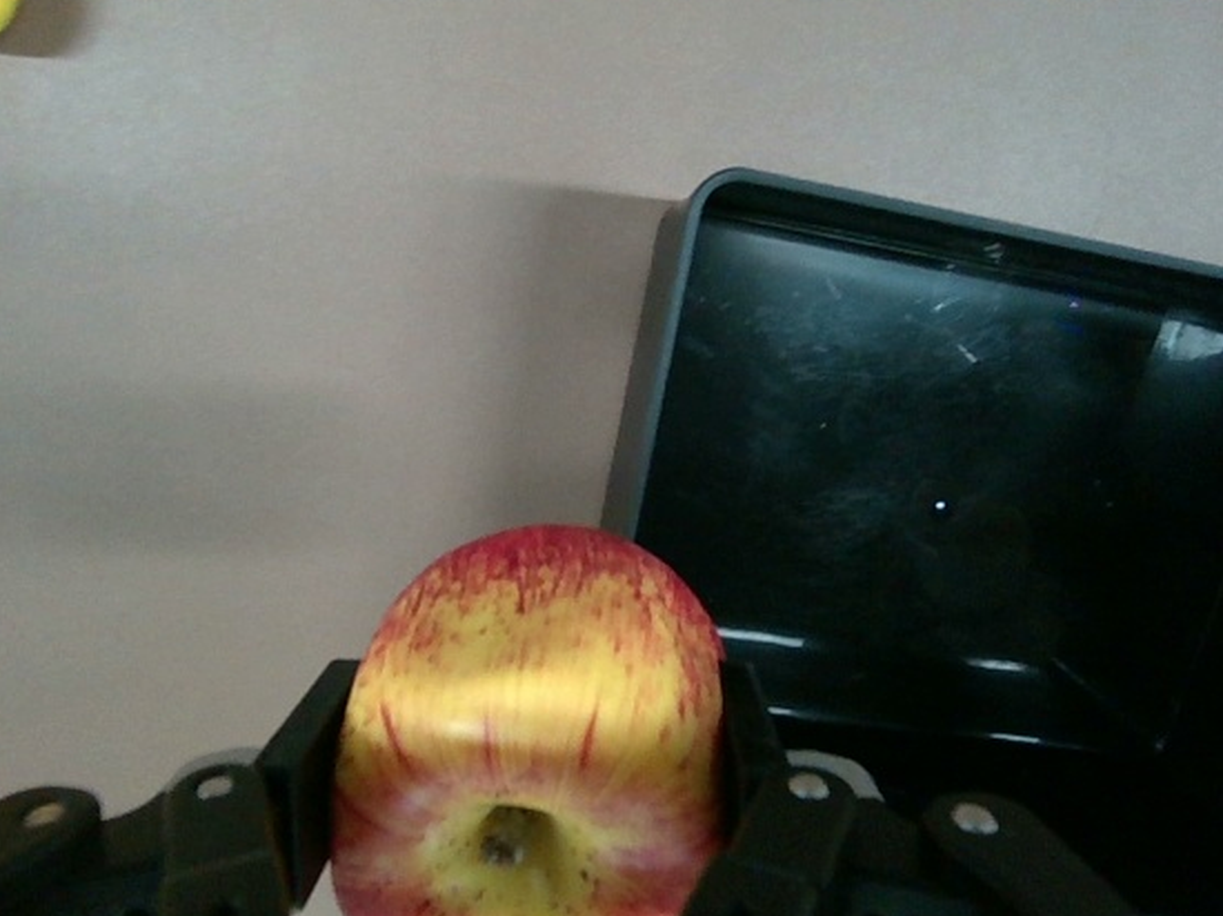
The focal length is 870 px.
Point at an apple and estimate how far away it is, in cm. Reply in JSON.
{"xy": [528, 750], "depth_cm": 11.6}
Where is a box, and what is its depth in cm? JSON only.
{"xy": [963, 465], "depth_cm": 38.2}
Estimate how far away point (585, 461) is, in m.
0.371
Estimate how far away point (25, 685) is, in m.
0.375
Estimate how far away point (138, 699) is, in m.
0.381
